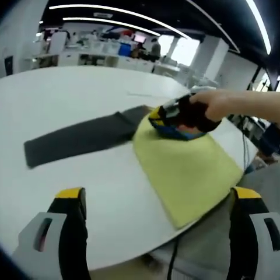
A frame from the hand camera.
Q1. Roughly how far is the point at (217,147) from the grey sleeve at (76,140) in the actual scene? I need it in centimeters.
A1. 49 cm

Q2. Estimate how far from the lens the grey sleeve at (76,140) is. I need it in centimeters.
A2. 28 cm

Q3. I want to know how far the point at (191,49) is from the camera. I need it in centimeters.
A3. 493 cm

Q4. What distance separates the point at (139,30) from the camera? I need it in centimeters.
A4. 620 cm

Q5. Between the point at (208,185) and the template at (190,175), what's the distance? I need it in centimeters.
A5. 6 cm

